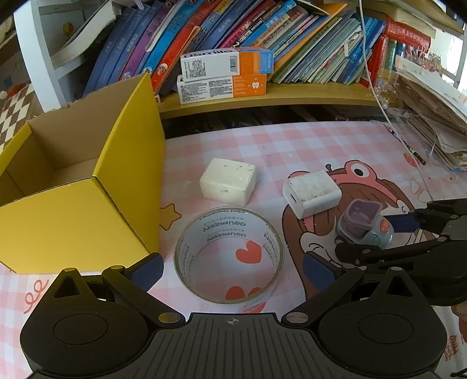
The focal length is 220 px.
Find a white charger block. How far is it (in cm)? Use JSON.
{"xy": [229, 182], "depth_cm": 22.1}
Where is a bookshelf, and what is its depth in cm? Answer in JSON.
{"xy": [312, 92], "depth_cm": 34.8}
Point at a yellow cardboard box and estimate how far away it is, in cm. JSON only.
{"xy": [81, 169], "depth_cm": 29.7}
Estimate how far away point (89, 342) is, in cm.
4.1
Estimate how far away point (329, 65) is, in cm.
35.5
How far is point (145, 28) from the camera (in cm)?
25.3
